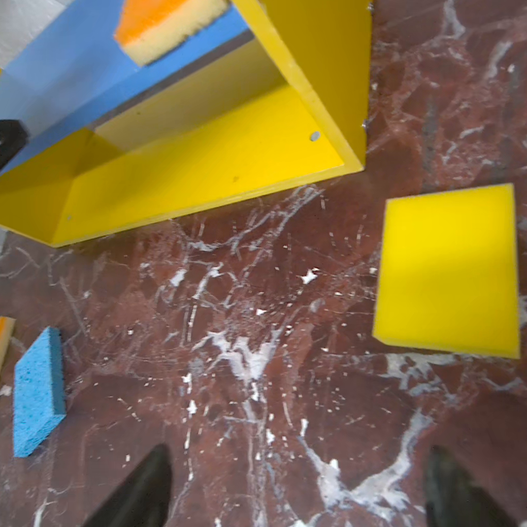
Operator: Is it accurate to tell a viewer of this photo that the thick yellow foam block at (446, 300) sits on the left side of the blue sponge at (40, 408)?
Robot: No
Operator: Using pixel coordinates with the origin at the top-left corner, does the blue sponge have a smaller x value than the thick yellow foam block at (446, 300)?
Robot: Yes
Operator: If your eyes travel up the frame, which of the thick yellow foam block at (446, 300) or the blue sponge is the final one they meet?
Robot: The thick yellow foam block
